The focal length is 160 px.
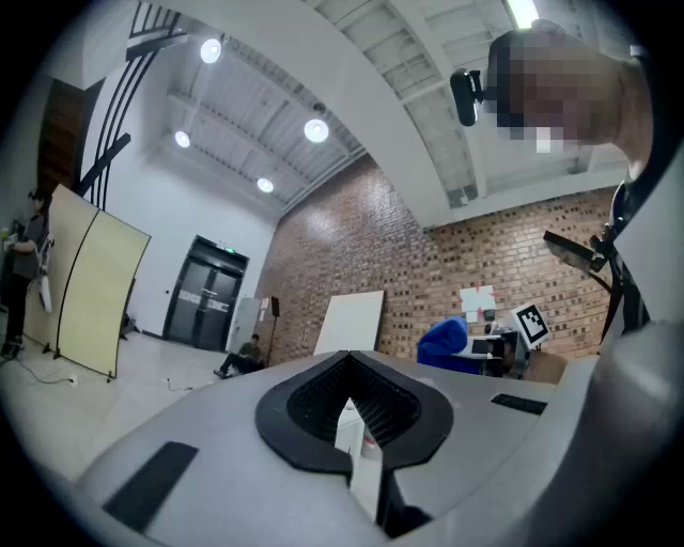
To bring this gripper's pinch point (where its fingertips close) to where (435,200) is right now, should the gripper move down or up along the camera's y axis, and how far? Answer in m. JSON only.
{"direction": "up", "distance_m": 0.772}

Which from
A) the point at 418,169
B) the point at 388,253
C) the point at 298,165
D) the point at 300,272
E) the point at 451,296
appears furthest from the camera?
the point at 298,165

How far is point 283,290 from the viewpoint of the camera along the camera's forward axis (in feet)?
11.896

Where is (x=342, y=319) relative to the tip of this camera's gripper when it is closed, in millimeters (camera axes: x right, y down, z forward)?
(-59, 563, 1932)

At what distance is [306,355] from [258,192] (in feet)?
19.660

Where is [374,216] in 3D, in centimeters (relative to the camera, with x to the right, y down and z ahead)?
(44.8, -89.7, 249.3)

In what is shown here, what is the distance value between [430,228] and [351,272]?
123.5cm

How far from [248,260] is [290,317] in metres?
3.323

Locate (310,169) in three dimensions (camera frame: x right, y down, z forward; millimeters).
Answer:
(-1184, -3391, 4738)

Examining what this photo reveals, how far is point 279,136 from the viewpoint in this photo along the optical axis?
11.995ft

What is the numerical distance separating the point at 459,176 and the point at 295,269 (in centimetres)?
337.5

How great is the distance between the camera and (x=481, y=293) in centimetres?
119.4

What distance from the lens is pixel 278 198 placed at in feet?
19.665

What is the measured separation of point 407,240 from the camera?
192.6 centimetres

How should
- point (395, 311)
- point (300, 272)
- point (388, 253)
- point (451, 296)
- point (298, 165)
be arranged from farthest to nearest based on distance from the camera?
point (298, 165) → point (300, 272) → point (388, 253) → point (395, 311) → point (451, 296)

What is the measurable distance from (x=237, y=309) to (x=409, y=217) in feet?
17.609

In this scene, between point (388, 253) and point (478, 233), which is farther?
point (388, 253)

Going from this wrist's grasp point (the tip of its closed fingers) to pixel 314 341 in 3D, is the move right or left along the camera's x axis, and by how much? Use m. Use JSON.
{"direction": "left", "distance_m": 0.495}

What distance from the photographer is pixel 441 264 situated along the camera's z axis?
154.1cm

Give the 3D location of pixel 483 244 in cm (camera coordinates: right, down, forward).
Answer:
(134.6, -27.8, 130.4)

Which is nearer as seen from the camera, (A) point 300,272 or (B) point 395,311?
(B) point 395,311

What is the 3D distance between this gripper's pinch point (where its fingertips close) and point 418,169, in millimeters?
1508

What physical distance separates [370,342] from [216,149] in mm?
7002

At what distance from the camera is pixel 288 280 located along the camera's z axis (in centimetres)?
364.1

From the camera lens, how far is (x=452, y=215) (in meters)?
1.539

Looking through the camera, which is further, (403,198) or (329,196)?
(329,196)

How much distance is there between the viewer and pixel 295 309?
9.884 feet
